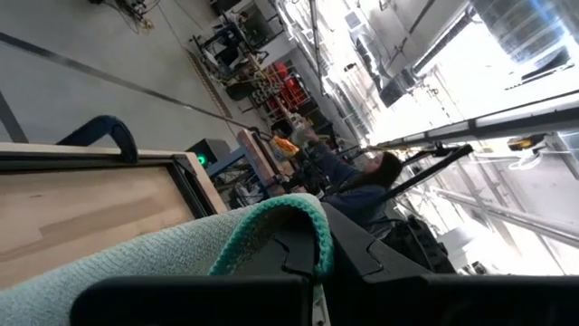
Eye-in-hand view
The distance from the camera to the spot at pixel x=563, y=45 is 1.65m.
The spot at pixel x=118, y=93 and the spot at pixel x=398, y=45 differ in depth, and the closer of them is the spot at pixel x=118, y=93.
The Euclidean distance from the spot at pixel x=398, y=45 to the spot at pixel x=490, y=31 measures 1.97m.
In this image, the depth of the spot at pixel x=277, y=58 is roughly 5.06m.
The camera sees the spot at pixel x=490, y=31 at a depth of 2.08m.
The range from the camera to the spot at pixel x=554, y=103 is 1.72m.
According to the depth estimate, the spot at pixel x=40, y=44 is 1.80m from the camera.
